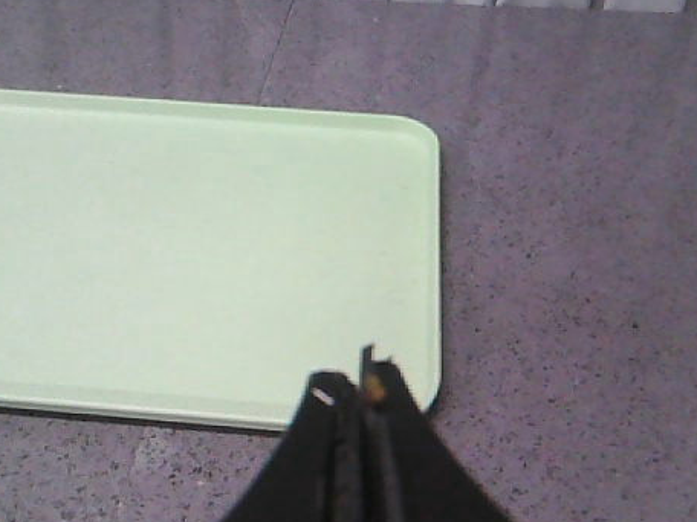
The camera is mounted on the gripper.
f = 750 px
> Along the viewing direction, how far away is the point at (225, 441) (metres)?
0.338 metres
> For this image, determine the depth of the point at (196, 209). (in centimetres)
45.3 centimetres
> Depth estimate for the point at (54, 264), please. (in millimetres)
416 millimetres
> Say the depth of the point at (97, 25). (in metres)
0.645 metres
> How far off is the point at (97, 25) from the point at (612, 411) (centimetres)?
52.4 centimetres
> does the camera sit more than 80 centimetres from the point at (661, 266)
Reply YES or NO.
NO
